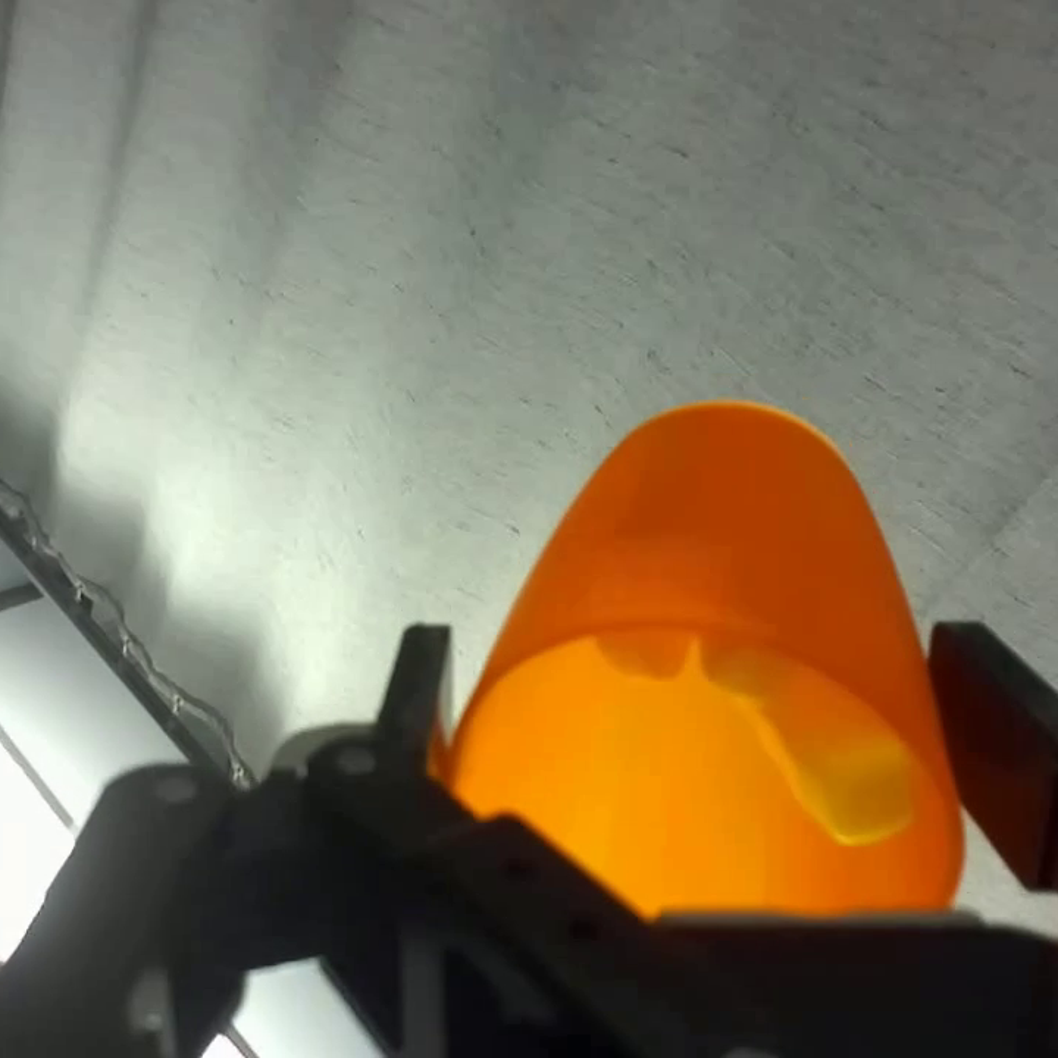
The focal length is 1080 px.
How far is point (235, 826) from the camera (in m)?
0.113
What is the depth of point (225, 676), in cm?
197.0
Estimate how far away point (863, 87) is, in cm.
90.3
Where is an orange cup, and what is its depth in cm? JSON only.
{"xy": [698, 729], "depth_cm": 18.9}
